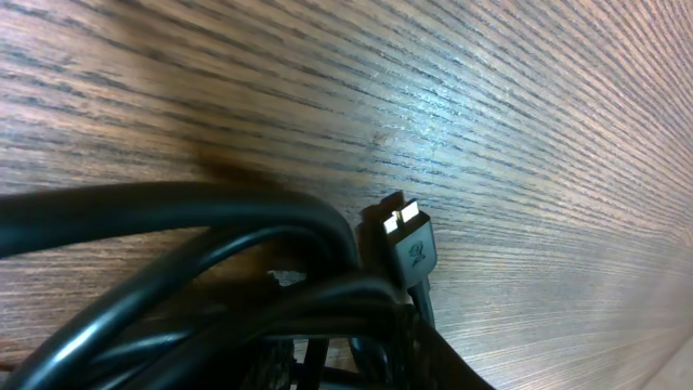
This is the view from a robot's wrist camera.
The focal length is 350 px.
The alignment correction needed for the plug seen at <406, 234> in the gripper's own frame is 17 mm right and 21 mm up.
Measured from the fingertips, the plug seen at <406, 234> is 29 mm away.
